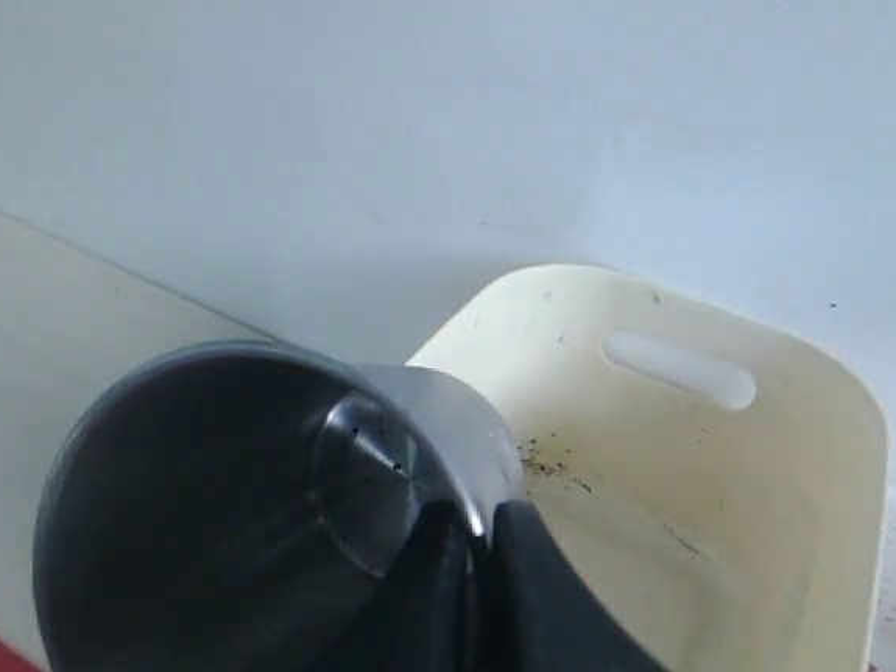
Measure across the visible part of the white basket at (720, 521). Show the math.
True span ≈ 21.0 cm
Edges: (536, 267), (867, 649)
Span in pixels = √((867 - 536)² + (649 - 267)²) = 505 px
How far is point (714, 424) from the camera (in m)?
0.39
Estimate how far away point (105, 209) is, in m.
0.56
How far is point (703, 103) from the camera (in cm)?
31.6
